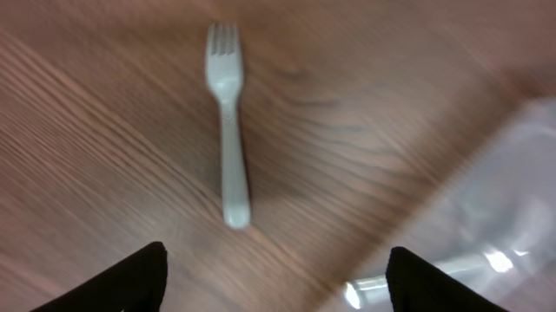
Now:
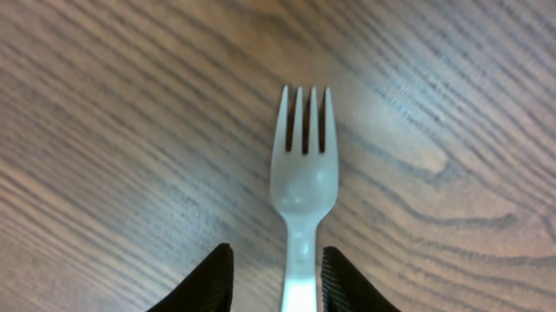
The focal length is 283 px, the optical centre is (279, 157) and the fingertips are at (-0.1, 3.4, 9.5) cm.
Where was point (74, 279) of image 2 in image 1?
[79, 146]
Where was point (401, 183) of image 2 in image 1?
[277, 80]
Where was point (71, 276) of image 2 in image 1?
[78, 144]
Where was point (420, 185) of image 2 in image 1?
[287, 82]
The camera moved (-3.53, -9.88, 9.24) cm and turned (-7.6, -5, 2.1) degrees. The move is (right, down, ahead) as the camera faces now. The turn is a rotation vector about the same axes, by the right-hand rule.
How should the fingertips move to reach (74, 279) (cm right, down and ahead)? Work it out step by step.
Same point in image 1: (79, 146)
Lens distortion: small
Without the rotation = (79, 146) rotated by (7.6, 5, -2.1) degrees = (111, 116)
Shift in y = 116 - 279 = -163 px
Pixels from centre = 116 - 157 = -41 px
Depth = (focal length · move down - pixels from centre · move ahead) / shift = (283 · (-9.88) - (-41) · 9.24) / (-163) = (-2796.04 - (-378.84)) / (-163) = -2417.2 / (-163) = 14.8 cm
Right of the camera ≈ -10.9 cm
Down from the camera ≈ 6.5 cm
From the fingertips = (right, down, depth) - fingertips = (-10.9, 6.5, 14.8) - (-0.1, 3.4, 9.5) = (-10.8, 3.1, 5.3) cm
Between the fingers? no
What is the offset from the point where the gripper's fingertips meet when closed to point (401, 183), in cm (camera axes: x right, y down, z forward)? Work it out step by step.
Same point in image 1: (277, 80)
Lens distortion: small
Without the rotation = (277, 80) rotated by (7.6, 5, -2.1) degrees = (299, 37)
Shift in y = 37 - 183 = -146 px
Pixels from centre = 37 - 157 = -120 px
Depth = (focal length · move down - pixels from centre · move ahead) / shift = (283 · (-9.88) - (-120) · 9.24) / (-146) = (-2796.04 - (-1108.8)) / (-146) = -1687.24 / (-146) = 11.6 cm
Right of the camera = (x - centre x) · depth / focal length = (401 - 279) · 11.6 / 283 = 5.0 cm
Down from the camera = (y - centre y) · depth / focal length = (183 - 157) · 11.6 / 283 = 1.1 cm
From the fingertips = (right, down, depth) - fingertips = (5.0, 1.1, 11.6) - (-0.1, 3.4, 9.5) = (5.1, -2.3, 2.1) cm
Between the fingers? no
